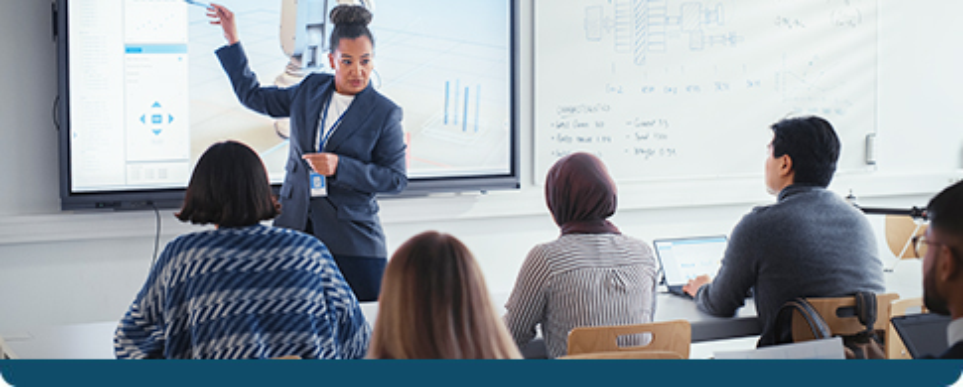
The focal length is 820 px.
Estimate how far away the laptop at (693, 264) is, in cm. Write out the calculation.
Opposite edges: (652, 245), (726, 245)
True size ≈ 26.3 cm
Apparent size = 726 - 652 = 74 px
Depth = focal length * true size / apparent size = 820 * 26.3 / 74 = 291.4 cm
